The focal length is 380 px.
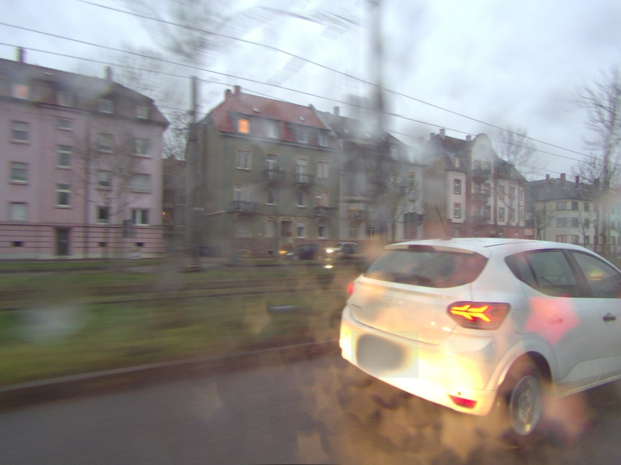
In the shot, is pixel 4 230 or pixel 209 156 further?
pixel 209 156

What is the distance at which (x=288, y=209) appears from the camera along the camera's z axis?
4247 centimetres

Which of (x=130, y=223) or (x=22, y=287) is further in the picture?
(x=130, y=223)

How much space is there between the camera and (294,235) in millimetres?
42647

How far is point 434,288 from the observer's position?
2.62 m

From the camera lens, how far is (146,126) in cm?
504

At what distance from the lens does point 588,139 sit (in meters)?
12.5

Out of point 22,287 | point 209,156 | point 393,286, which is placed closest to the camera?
point 393,286

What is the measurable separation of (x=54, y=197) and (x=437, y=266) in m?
35.7

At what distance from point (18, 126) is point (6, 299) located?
29594 millimetres

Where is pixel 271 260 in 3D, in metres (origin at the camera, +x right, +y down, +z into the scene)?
(-3.00, 2.02, 29.08)

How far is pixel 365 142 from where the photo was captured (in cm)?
652

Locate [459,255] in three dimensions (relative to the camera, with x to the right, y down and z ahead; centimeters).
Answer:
(107, 16, 277)

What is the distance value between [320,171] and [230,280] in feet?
114

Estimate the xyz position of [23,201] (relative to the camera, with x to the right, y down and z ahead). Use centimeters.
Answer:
(-2290, -241, 2983)

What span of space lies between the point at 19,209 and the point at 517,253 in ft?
119

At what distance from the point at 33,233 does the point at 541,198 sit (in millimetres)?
83976

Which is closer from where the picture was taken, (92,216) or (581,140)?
(581,140)

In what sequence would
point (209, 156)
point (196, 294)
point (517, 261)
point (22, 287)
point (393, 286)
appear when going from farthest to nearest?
point (209, 156) > point (22, 287) > point (196, 294) > point (517, 261) > point (393, 286)

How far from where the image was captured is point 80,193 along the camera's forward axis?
31694 millimetres

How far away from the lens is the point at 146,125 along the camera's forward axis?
16.5 feet

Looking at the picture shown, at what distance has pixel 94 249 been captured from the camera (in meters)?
32.2

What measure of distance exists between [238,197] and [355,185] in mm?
33000
